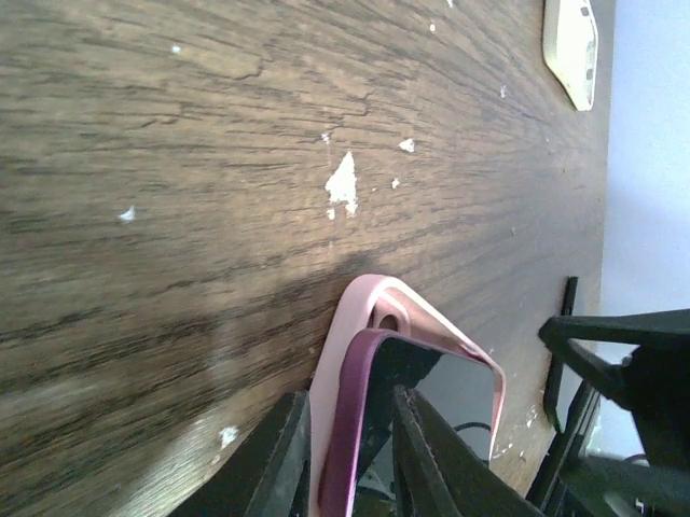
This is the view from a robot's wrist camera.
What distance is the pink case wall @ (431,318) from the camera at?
Estimated at 16.8cm.
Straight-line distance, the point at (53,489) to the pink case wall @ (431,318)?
I get 12.8cm.
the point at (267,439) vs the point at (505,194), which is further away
Looks like the point at (505,194).
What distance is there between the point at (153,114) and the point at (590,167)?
Estimated: 52.5cm.
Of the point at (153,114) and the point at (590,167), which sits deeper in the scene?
The farther one is the point at (590,167).
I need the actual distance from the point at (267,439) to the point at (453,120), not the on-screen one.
I get 16.5cm.
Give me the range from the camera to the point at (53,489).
Its depth is about 7.3cm.
